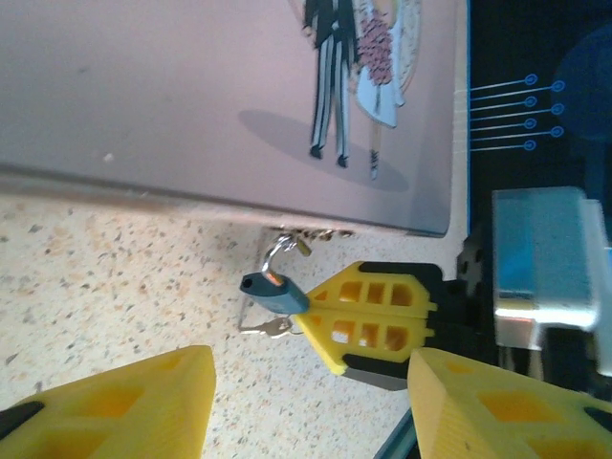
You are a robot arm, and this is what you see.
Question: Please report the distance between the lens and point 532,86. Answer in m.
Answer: 0.63 m

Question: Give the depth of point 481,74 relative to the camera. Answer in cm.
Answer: 68 cm

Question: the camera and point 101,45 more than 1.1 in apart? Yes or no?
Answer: yes

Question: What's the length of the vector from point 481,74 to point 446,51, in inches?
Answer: 22 in

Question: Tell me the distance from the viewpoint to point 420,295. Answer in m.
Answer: 0.16 m

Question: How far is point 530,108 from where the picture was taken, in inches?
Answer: 25 in

